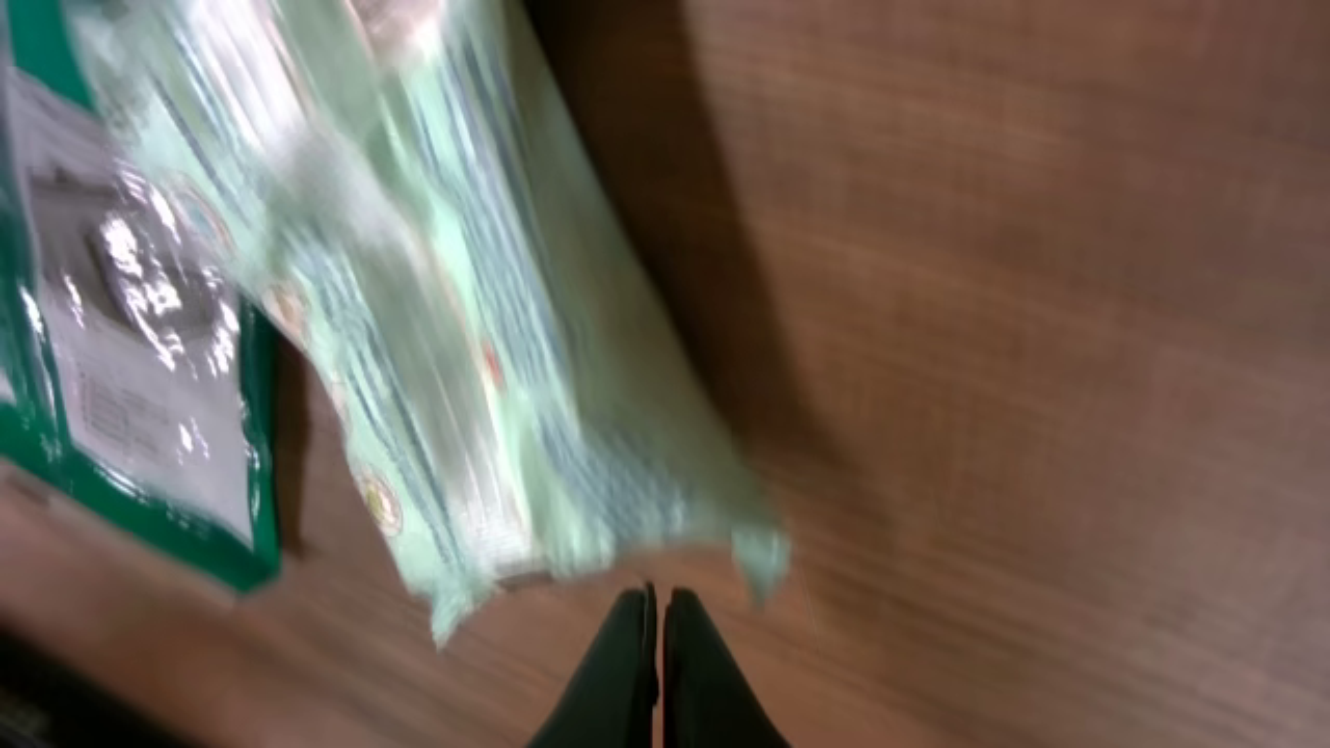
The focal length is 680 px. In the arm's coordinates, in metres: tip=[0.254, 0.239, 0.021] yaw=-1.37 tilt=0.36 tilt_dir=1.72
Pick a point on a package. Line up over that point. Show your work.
Package: at (348, 127)
Going straight down, the gripper lands at: (723, 492)
Offset right in the picture ≈ -0.047 m
Offset up in the picture ≈ 0.064 m
Picture right, in the arm's axes = (cos(yaw), sin(yaw)) = (cos(-1.37), sin(-1.37)) = (0.199, -0.980)
Picture up, in the arm's axes = (-sin(yaw), cos(yaw)) = (0.980, 0.199)
Move = offset right * picture right + offset up * picture up = -0.047 * (0.199, -0.980) + 0.064 * (0.980, 0.199) = (0.053, 0.059) m
New position = tip + move = (0.254, 0.239) + (0.053, 0.059) = (0.307, 0.298) m
Length of the move = sqrt(0.053^2 + 0.059^2) = 0.079 m
Lined up before the move (within 0.02 m)? 0.079 >= 0.02, so no
